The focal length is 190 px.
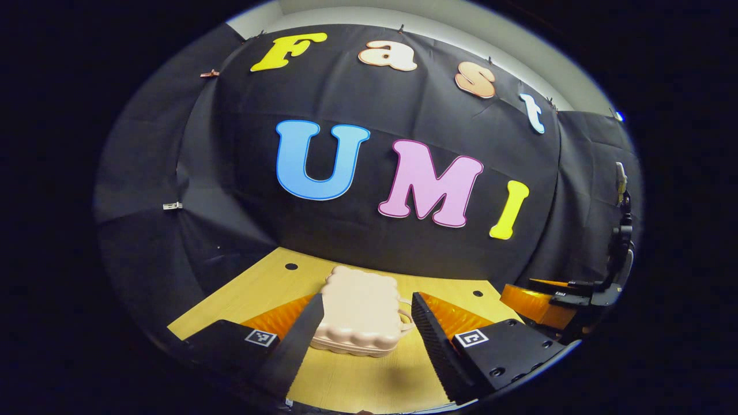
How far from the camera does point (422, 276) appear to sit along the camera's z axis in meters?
0.78

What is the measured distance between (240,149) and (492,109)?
1070mm

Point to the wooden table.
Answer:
(358,380)

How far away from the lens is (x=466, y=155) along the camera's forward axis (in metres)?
0.59

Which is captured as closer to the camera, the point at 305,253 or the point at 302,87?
the point at 302,87

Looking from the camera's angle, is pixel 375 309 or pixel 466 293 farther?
pixel 466 293

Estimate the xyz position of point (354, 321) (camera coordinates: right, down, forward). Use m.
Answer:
(-0.029, 0.265, 0.319)

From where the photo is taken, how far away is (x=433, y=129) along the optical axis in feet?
1.89

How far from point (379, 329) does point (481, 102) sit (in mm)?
910

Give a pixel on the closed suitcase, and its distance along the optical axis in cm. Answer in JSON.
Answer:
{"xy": [360, 311], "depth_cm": 35.1}

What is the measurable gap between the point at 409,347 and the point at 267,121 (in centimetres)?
99.5

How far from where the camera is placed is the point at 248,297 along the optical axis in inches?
17.56

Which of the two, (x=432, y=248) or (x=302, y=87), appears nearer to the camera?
(x=302, y=87)

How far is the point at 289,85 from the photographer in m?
0.52

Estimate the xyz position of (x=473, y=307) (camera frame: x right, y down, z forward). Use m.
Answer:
(0.428, 0.451, 0.564)

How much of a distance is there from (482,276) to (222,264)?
1.28 metres

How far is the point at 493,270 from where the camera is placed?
749 millimetres

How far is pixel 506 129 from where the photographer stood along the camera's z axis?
54.0cm

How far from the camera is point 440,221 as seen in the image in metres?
0.68
